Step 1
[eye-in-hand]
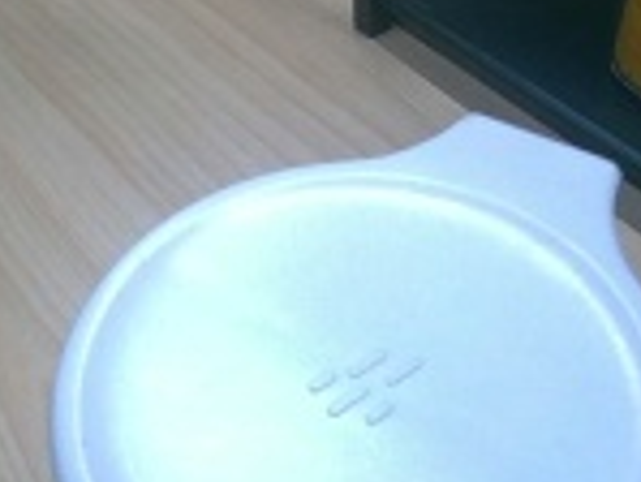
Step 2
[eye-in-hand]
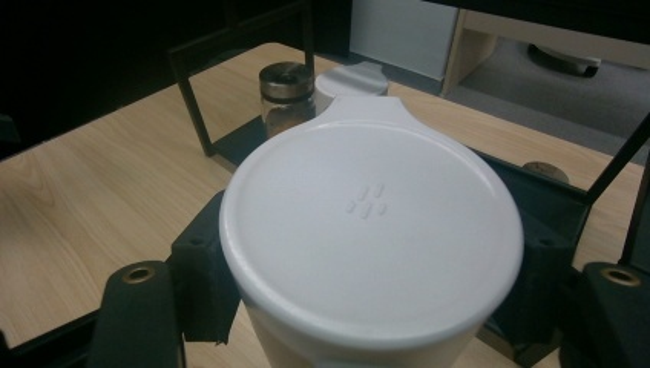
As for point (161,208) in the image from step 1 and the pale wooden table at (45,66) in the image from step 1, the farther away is the pale wooden table at (45,66) in the image from step 1.
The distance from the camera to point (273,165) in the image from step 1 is 39.0 cm.
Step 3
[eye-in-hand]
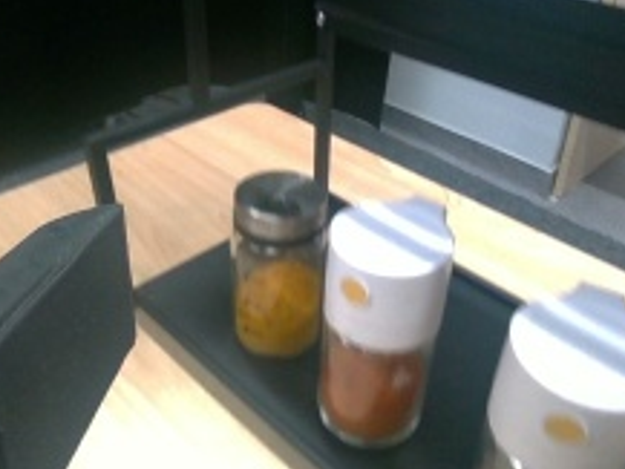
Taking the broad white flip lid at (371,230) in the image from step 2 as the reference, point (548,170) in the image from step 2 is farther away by 36.3 cm.
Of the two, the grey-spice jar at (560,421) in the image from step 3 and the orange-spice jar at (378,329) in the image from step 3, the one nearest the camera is the grey-spice jar.
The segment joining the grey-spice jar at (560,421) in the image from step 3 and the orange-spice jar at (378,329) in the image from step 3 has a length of 10.2 cm.
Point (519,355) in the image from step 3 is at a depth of 24.8 cm.
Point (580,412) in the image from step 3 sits 23.4 cm from the camera.
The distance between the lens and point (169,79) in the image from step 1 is 43.6 cm.
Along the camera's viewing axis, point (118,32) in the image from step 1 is 46.4 cm out.
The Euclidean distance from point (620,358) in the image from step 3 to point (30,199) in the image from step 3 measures 53.9 cm.
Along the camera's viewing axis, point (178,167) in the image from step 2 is 48.4 cm out.
